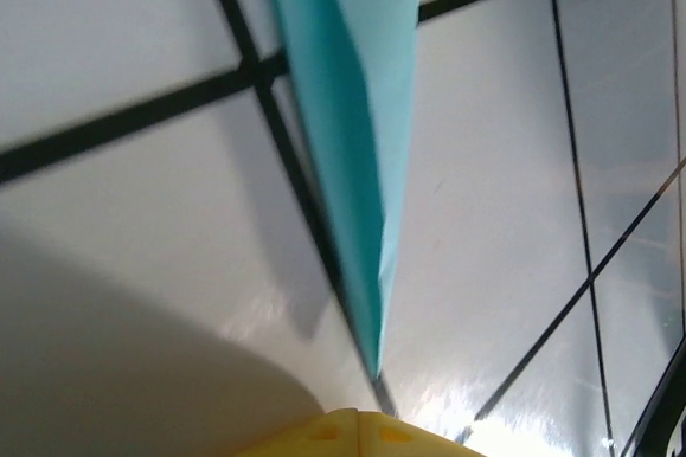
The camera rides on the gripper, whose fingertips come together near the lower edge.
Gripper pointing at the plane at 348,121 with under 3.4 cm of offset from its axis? Nope.
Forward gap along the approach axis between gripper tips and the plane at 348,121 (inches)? About 0.7 in.
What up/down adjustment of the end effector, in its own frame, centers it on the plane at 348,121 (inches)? Up 2.3 in.
